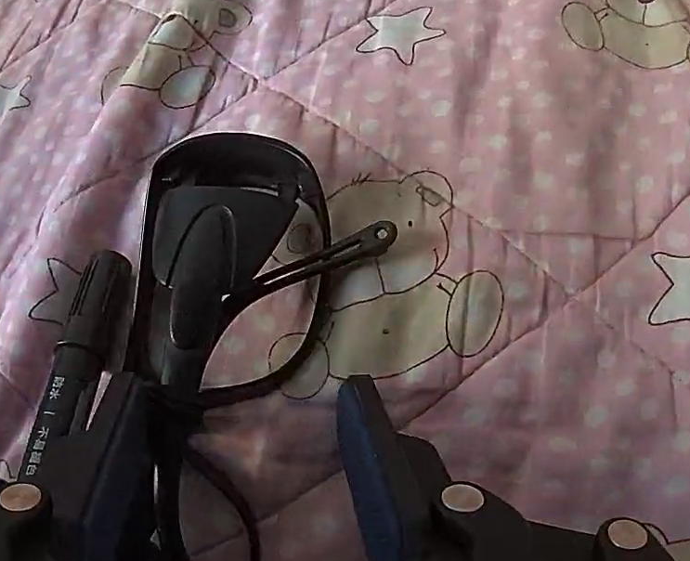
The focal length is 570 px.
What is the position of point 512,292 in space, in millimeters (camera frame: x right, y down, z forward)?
(41, 3, 136)

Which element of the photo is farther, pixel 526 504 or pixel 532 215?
pixel 532 215

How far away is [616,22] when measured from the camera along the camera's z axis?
16.0 cm

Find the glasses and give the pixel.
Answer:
(226, 263)

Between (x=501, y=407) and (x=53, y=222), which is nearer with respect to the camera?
(x=501, y=407)

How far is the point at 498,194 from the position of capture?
14.7cm

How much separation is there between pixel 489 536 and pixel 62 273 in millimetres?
142

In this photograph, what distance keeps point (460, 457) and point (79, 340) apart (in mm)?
101

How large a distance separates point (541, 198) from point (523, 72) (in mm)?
44

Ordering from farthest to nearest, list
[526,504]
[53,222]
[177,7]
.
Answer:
[177,7] → [53,222] → [526,504]

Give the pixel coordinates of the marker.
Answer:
[82, 346]

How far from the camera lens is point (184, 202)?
0.136m

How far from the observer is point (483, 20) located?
17.1 cm

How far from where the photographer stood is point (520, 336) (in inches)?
5.18

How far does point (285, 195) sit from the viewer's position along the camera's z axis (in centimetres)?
13.8

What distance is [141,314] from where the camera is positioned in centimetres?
14.9

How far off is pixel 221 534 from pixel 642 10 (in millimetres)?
202

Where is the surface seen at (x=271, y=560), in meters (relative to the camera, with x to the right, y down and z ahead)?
(-0.015, 0.066, 0.122)

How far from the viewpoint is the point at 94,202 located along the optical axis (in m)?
0.167
